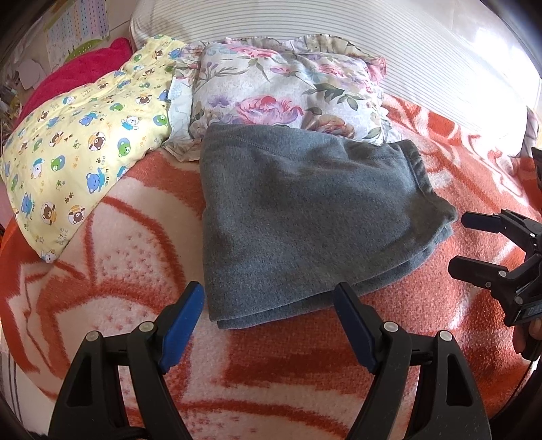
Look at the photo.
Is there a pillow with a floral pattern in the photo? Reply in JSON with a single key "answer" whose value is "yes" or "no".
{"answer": "yes"}
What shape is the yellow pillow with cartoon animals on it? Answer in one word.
Rectangular
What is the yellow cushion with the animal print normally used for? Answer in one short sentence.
It is normally used to rest your head on.
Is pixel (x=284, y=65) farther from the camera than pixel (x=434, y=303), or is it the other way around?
Pixel (x=284, y=65).
